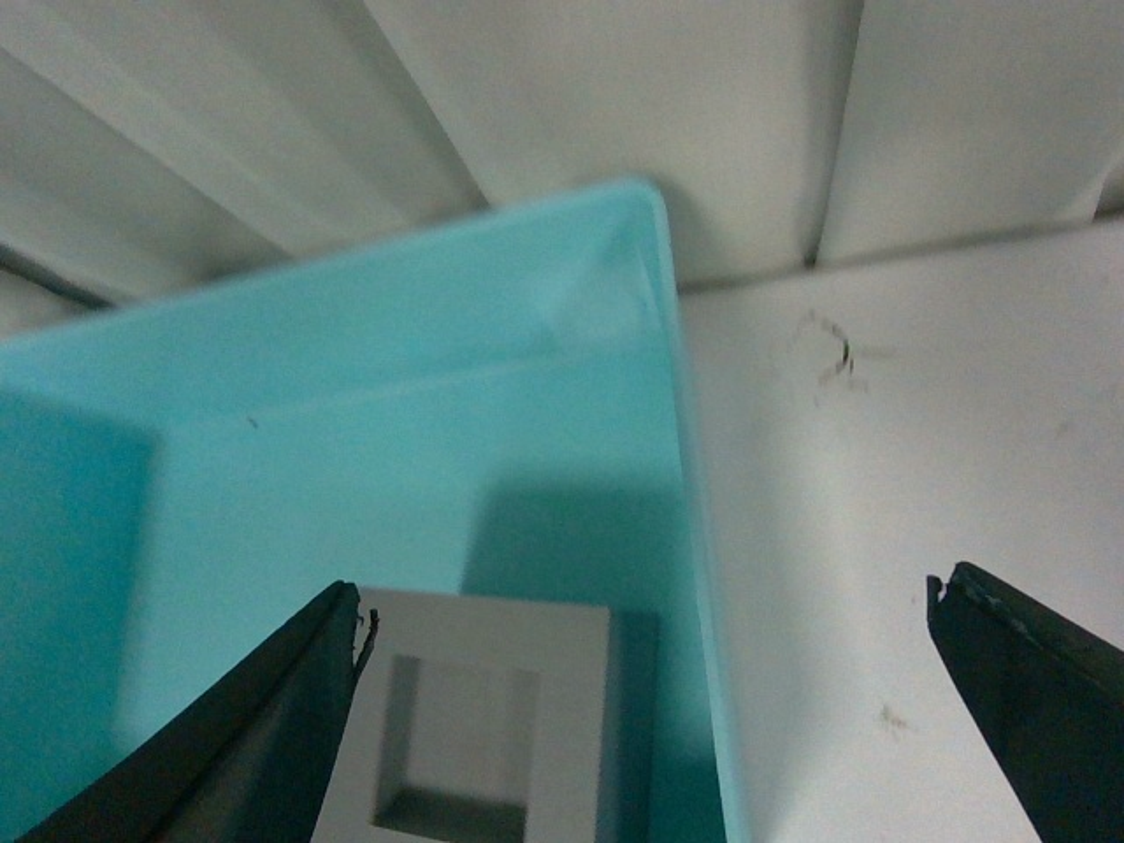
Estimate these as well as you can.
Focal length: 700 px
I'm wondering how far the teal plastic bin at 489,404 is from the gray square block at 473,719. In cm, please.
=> 15.0 cm
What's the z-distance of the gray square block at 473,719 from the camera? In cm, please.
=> 22.1 cm
